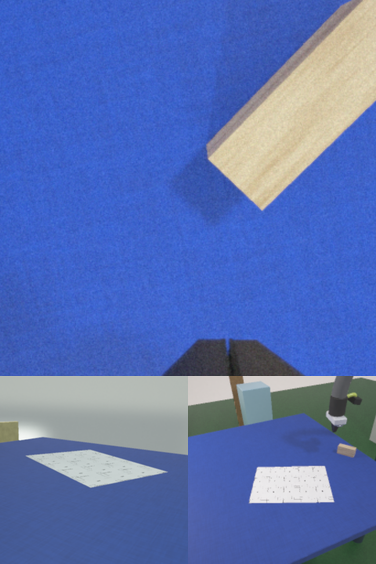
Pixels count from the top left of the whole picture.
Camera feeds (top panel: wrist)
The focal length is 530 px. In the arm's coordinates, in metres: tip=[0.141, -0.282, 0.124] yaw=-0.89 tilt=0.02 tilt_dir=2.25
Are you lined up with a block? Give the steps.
Block: at (314, 97)
Going straight down, the gripper lands at: (213, 235)
Offset right in the image ≈ 0.032 m
Offset up in the image ≈ 0.062 m
Image right, in the arm's axes = (cos(yaw), sin(yaw)) = (cos(-0.89), sin(-0.89)) = (0.629, -0.777)
Image up, in the arm's axes = (-sin(yaw), cos(yaw)) = (0.777, 0.629)
Move = offset right × image right + offset up × image up = 0.032 × (0.629, -0.777) + 0.062 × (0.777, 0.629) = (0.068, 0.014) m
New position = tip + move = (0.141, -0.282) + (0.068, 0.014) = (0.209, -0.268) m
Length of the move = √(0.068² + 0.014²) = 0.069 m
Lined up (within 0.02 m)? 0.069 ≥ 0.02, so no
